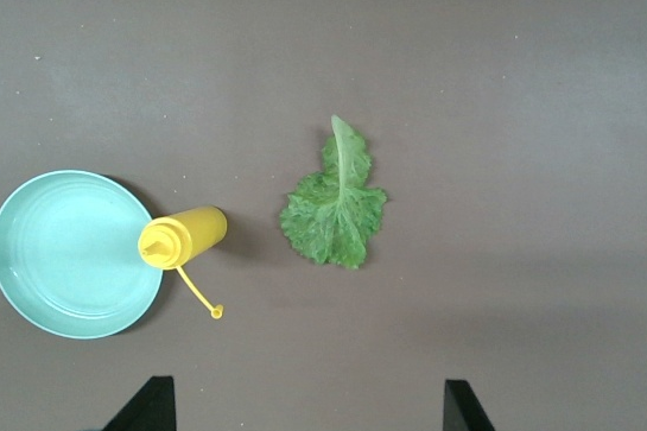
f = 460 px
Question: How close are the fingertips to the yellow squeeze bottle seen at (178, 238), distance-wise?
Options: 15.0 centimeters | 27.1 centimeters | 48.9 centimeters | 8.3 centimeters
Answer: 27.1 centimeters

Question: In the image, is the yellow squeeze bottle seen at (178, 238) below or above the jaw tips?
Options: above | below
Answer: above

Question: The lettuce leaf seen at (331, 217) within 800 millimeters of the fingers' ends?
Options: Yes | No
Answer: Yes

